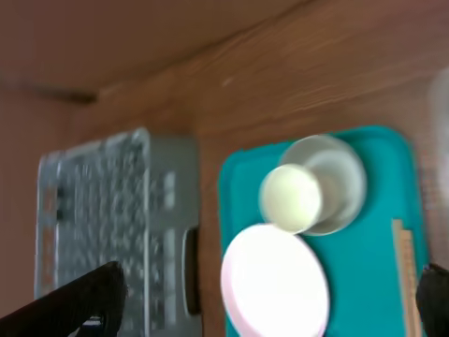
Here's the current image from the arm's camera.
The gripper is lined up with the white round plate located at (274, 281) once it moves 0.2 inches to the right and 10.5 inches down.
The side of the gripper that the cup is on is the right.
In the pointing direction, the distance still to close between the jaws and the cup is 8.7 inches.
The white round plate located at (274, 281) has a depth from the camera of 17.6 inches.
